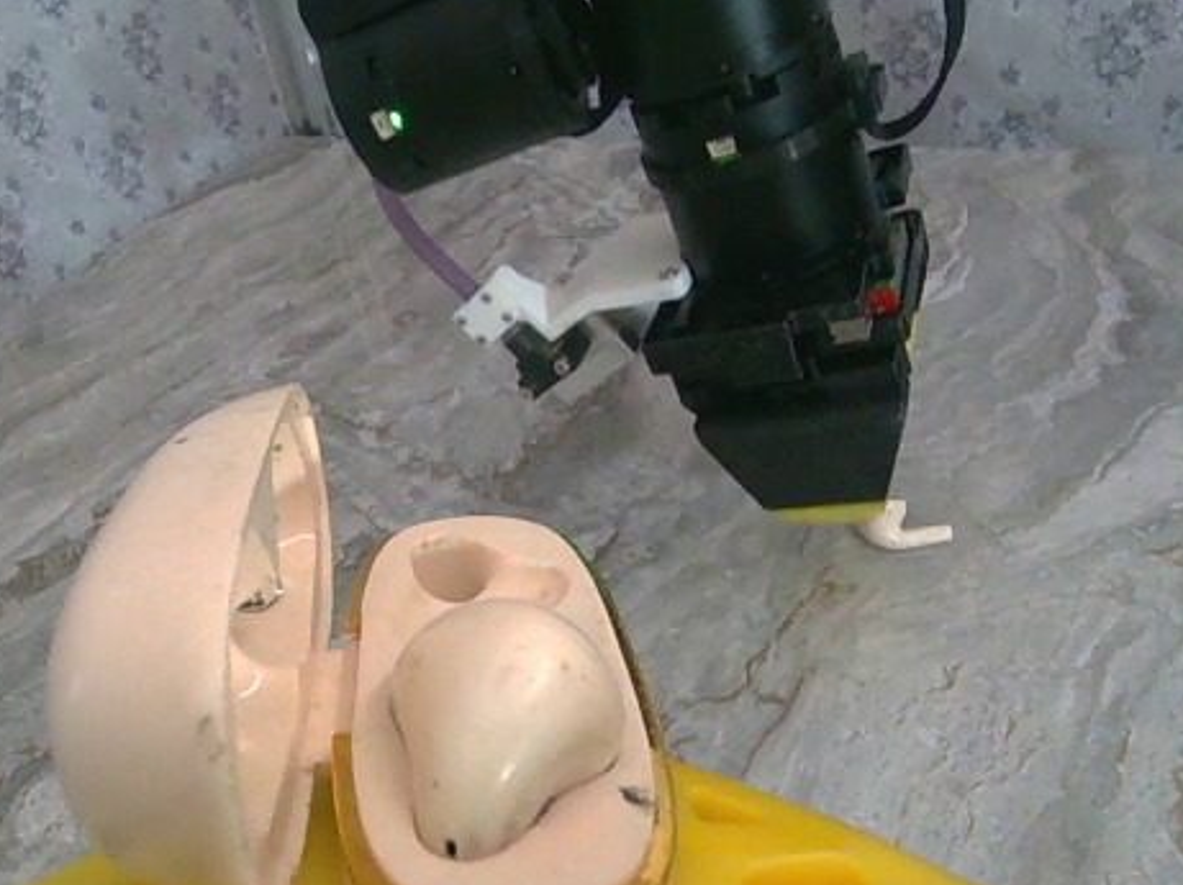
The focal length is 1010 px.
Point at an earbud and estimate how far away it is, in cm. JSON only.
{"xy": [506, 701], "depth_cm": 6.1}
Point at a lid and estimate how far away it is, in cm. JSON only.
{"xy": [198, 609], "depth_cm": 6.0}
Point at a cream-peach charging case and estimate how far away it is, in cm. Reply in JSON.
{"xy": [204, 693], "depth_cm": 5.7}
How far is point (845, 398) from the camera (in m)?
0.281
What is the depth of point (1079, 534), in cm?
33.8
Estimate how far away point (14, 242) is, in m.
0.649
